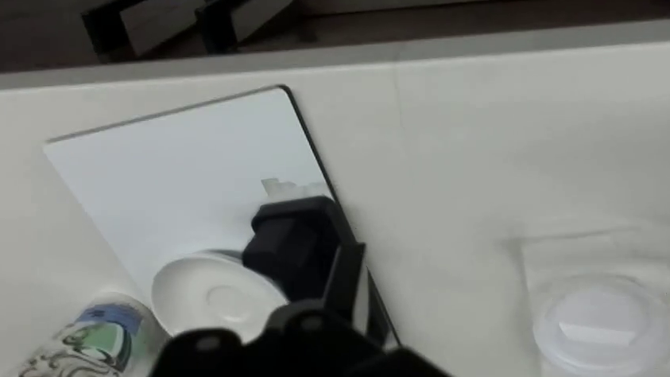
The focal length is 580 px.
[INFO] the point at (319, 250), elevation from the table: 0.02 metres
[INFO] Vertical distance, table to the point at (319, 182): 0.00 metres
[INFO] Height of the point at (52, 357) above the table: 0.08 metres
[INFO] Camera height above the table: 0.31 metres
